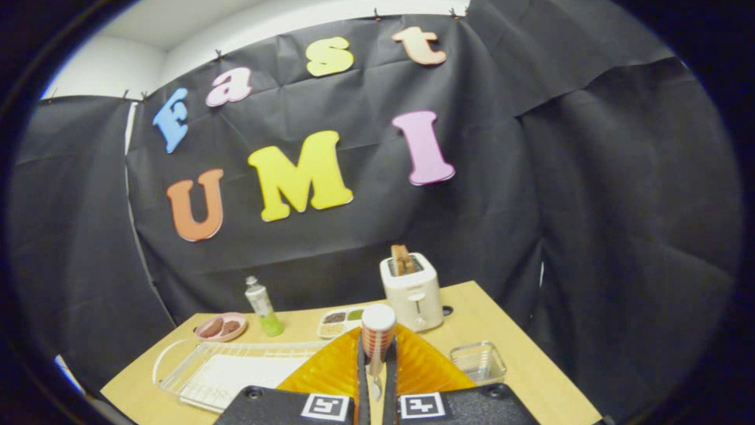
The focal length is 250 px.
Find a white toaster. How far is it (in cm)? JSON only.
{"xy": [414, 287], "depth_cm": 52.6}
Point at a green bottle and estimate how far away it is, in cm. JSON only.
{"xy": [257, 295], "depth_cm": 59.4}
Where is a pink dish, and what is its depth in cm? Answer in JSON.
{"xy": [233, 316], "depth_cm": 73.7}
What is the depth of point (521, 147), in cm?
75.7
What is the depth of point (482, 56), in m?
0.694
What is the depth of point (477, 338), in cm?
45.5
